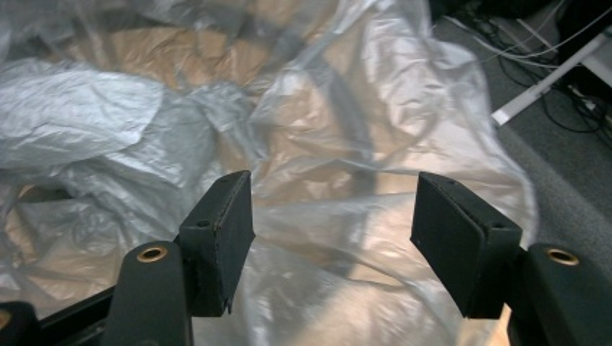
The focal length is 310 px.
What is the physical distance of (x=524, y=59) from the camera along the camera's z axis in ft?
5.05

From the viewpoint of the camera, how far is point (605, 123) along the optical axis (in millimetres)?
1422

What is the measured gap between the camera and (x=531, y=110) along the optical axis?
4.847ft

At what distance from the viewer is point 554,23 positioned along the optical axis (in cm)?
150.3

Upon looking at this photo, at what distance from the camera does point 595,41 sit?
131.3cm

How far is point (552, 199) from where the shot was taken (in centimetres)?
129.1

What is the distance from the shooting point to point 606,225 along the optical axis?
4.163 ft

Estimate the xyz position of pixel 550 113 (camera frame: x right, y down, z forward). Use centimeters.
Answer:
(115.5, -28.1, 146.6)

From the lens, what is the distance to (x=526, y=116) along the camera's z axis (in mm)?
1460

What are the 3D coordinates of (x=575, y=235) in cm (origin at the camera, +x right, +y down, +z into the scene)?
(106.6, 25.0, 123.1)

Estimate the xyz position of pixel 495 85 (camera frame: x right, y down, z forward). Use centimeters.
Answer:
(91.4, -41.8, 149.6)

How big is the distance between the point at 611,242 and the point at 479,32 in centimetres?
112.1

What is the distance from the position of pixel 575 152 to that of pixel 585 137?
11.9cm

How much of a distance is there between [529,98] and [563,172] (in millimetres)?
369

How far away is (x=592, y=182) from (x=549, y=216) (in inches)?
12.40

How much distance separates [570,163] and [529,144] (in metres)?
0.20

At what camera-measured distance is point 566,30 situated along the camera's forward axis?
57.17 inches
